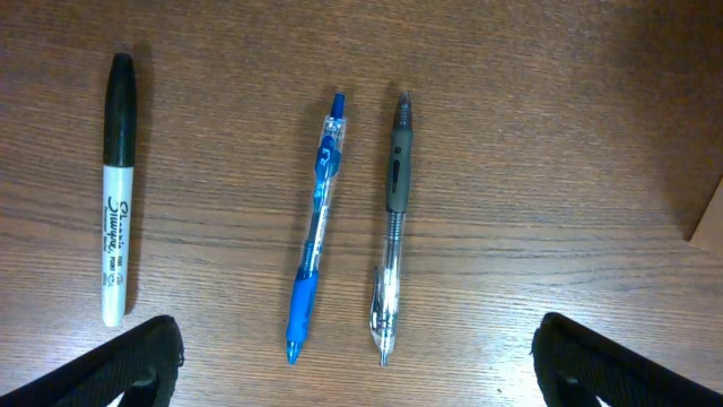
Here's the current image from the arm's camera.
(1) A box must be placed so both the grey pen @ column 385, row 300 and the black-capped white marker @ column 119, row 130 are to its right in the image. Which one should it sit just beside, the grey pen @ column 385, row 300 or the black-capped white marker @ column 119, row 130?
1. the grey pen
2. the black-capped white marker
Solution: 2
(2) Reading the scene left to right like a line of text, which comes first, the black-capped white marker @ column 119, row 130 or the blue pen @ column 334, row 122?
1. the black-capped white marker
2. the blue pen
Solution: 1
